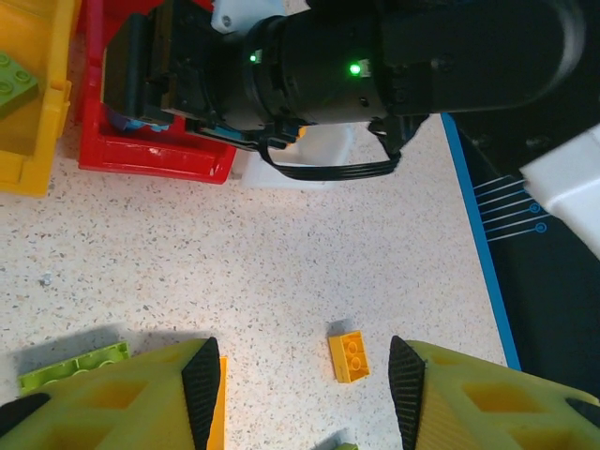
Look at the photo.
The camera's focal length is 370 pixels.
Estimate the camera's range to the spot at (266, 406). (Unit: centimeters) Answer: ~33.3cm.
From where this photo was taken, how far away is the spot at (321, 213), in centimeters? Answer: ~44.6cm.
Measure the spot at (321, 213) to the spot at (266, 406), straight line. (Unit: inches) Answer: ~8.7in.
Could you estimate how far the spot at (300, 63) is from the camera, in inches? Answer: ~6.6in.
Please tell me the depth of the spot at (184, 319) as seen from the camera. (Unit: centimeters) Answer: ~31.1cm.
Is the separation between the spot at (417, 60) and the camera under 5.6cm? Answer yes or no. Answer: No.
